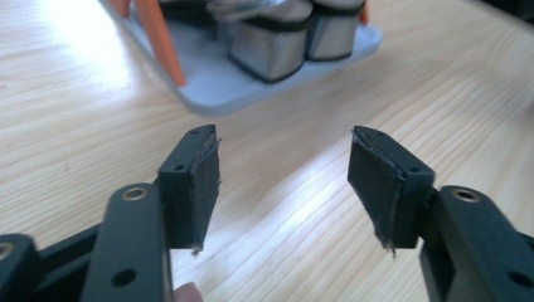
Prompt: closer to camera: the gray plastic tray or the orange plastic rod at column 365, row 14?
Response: The gray plastic tray.

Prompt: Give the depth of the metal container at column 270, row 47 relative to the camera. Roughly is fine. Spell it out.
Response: Twenty centimetres.

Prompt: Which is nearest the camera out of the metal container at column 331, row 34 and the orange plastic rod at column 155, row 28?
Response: The orange plastic rod.

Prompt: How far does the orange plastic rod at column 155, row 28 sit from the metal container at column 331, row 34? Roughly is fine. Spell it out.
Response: Fourteen centimetres.

